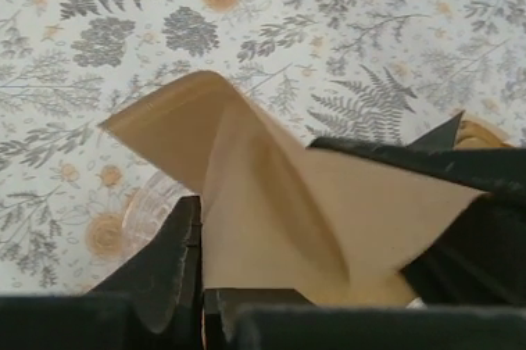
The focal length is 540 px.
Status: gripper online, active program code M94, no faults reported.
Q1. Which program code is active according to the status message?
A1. M94

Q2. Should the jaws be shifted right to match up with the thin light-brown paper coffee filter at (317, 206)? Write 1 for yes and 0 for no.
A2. 1

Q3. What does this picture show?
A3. A folded piece of light-brown paper, possibly a coffee filter, is held among black gripper parts above a surface with a leaf and flower pattern, with a clear round object partly hidden behind it.

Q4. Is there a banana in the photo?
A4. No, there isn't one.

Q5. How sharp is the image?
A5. The image is somewhat soft and blurry, especially close to the camera.

